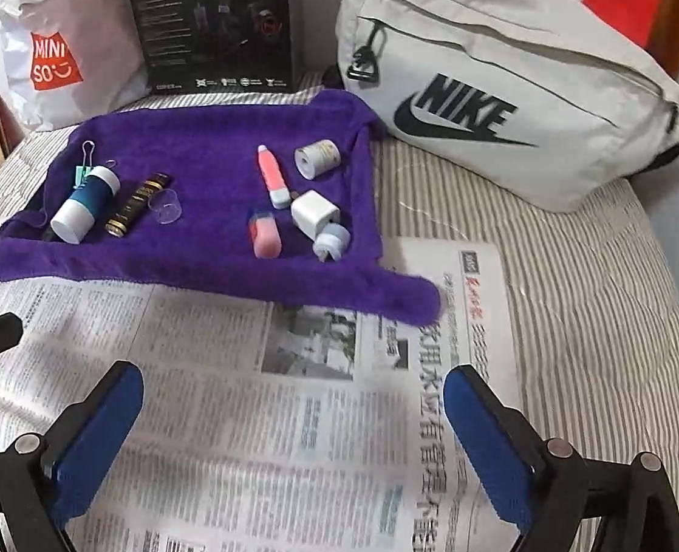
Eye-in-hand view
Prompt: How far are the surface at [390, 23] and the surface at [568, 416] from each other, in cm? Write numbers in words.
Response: thirty-seven centimetres

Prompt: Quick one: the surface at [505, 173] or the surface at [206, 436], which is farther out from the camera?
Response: the surface at [505, 173]

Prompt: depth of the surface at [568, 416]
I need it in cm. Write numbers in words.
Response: twenty-two centimetres

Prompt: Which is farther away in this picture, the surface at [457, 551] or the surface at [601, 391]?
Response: the surface at [601, 391]

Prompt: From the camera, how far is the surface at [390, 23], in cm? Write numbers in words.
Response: thirty centimetres

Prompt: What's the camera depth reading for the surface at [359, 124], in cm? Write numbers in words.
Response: thirty-four centimetres

